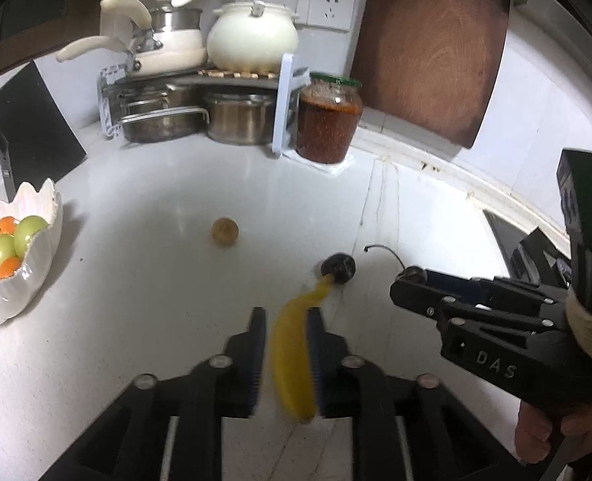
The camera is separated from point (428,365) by 16.7 cm.
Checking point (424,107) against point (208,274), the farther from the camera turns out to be point (424,107).
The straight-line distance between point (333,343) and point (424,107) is 45.7 cm.
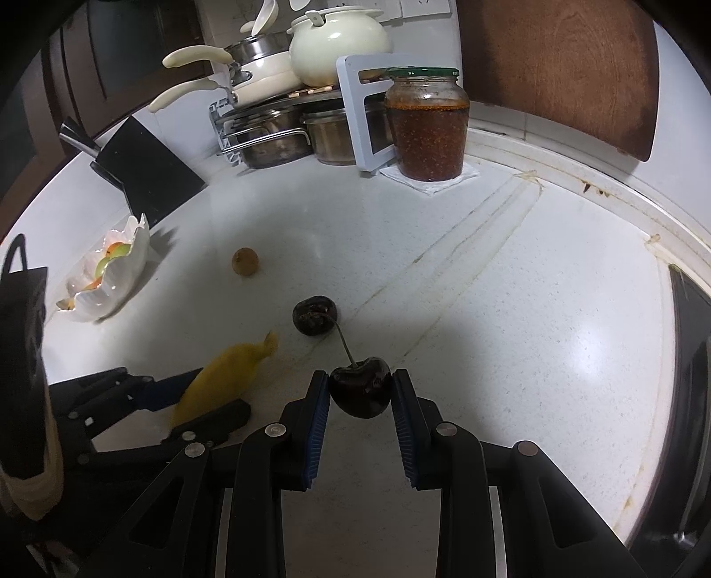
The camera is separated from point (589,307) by 16.0 cm.
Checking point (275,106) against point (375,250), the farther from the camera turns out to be point (275,106).
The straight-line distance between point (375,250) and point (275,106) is 30.1 cm.
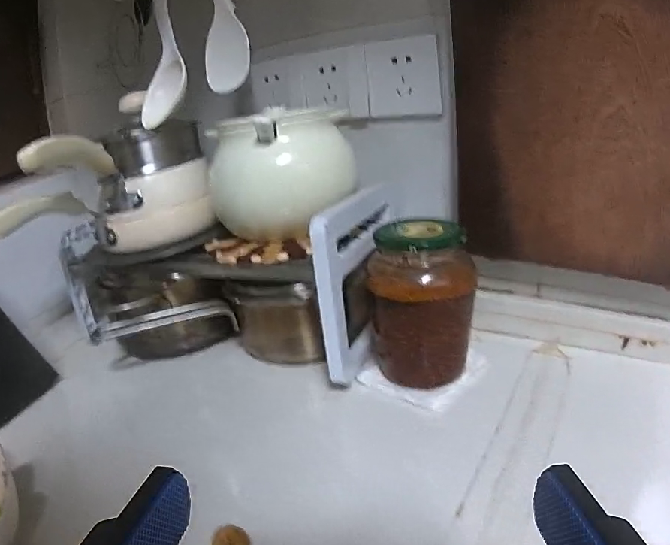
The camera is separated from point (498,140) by 42.0 cm.
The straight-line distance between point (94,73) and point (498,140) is 56.5 cm.
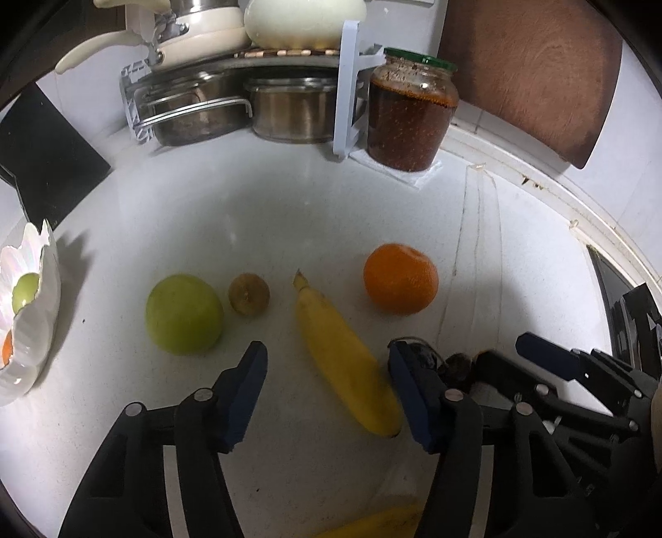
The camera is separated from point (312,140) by 30.0 cm.
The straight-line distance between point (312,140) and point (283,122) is 4.6 cm.
